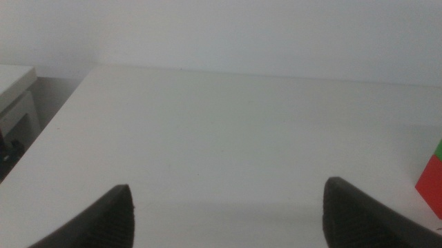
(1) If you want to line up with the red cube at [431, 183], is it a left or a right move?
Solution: Right.
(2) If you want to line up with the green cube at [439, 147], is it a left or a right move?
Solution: Right.
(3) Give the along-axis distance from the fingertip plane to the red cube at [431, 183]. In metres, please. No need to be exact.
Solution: About 0.19 m.
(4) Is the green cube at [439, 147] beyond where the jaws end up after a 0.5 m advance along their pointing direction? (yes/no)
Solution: No.
